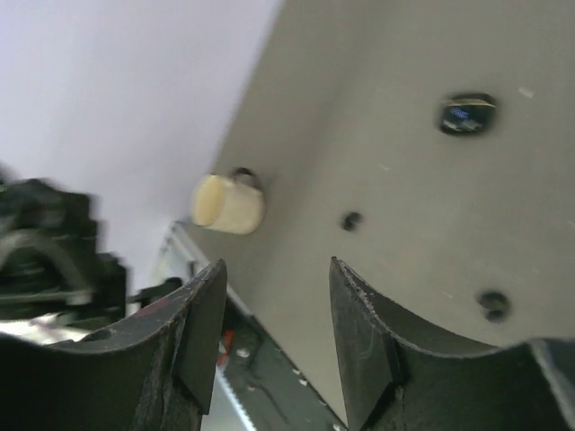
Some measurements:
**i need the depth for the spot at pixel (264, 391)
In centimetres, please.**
49.8 centimetres.

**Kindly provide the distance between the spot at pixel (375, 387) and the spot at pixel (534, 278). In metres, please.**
0.298 metres.

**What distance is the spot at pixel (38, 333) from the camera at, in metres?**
0.378 metres.

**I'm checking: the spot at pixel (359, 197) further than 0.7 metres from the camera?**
Nope.

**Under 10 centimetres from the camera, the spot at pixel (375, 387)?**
Yep.

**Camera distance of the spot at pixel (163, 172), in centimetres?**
74.9 centimetres.

